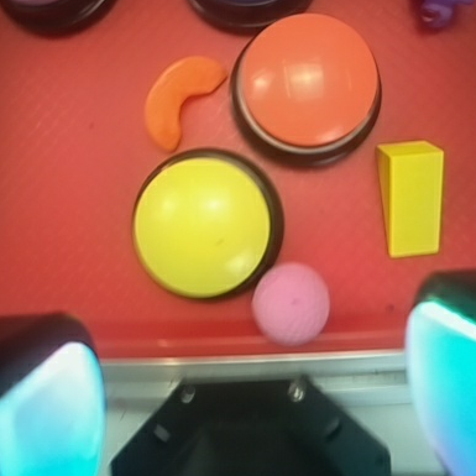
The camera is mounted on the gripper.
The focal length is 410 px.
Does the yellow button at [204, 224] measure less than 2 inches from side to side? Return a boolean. False
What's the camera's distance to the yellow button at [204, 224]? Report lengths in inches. 8.2 inches.
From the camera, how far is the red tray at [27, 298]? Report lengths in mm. 250 millimetres.
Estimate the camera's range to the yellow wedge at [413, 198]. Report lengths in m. 0.230 metres.
